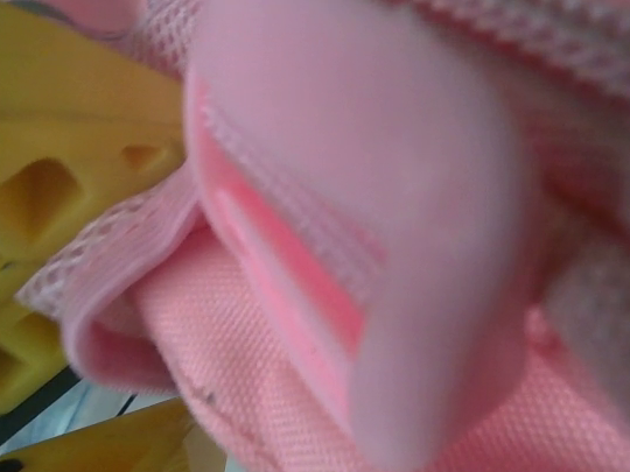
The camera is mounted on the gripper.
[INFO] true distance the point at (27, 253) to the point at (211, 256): 2.4 centimetres
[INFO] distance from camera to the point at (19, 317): 6.9 centimetres
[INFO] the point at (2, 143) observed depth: 5.4 centimetres
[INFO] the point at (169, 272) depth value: 6.4 centimetres
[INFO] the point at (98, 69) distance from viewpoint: 6.9 centimetres
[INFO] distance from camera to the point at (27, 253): 6.2 centimetres
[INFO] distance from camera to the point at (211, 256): 6.3 centimetres
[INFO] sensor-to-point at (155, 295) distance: 6.4 centimetres
